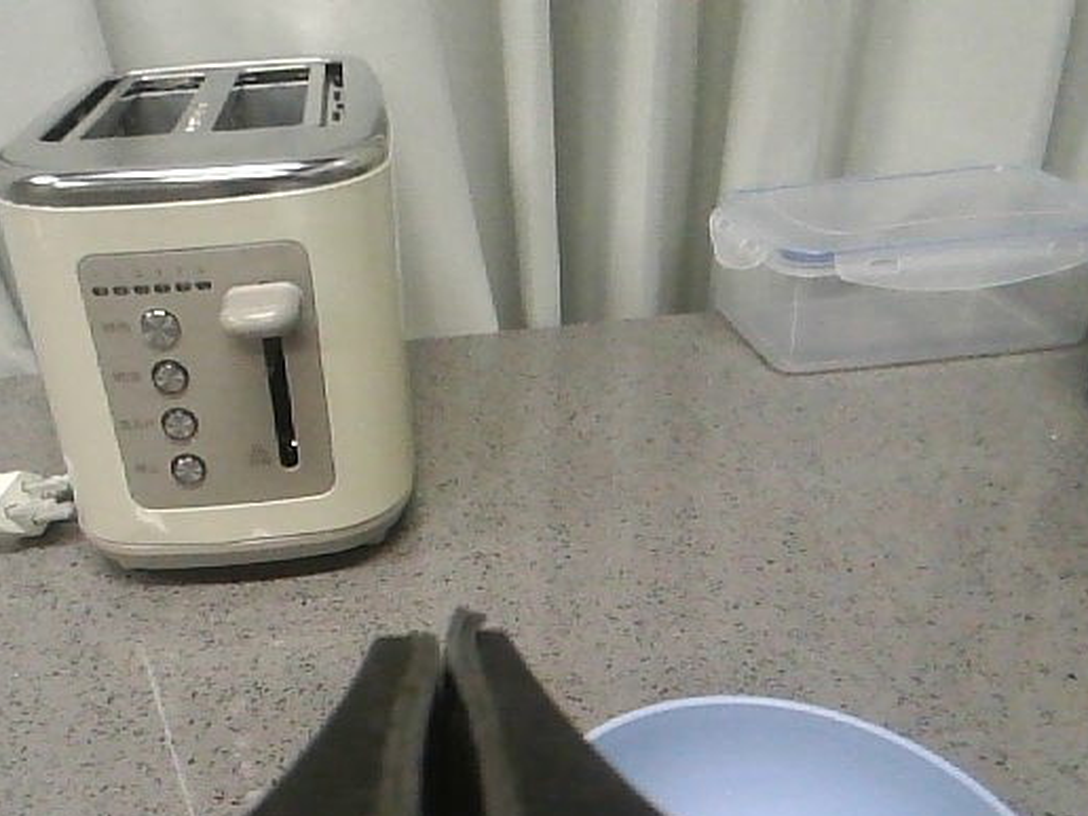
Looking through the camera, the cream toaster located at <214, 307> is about 15.0 inches away.
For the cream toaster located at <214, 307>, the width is 5.5 inches.
